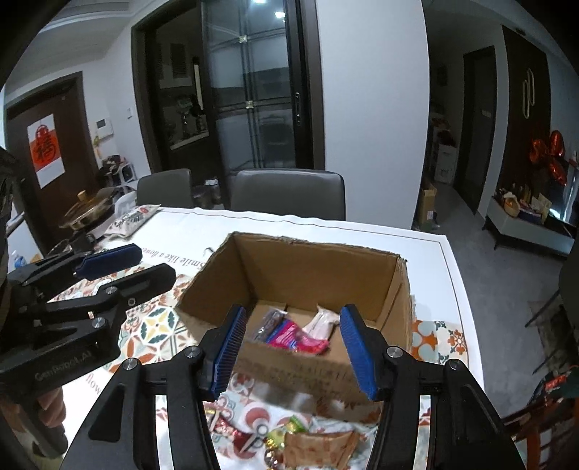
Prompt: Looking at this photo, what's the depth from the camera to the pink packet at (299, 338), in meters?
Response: 0.307 meters

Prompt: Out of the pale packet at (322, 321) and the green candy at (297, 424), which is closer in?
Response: the green candy

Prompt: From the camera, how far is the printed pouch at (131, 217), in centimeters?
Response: 64.5 centimeters

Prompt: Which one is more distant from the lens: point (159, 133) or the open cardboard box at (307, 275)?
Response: point (159, 133)

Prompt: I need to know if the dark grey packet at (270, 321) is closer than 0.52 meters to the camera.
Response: yes

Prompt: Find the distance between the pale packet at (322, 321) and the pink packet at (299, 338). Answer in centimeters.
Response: 4.2 centimeters

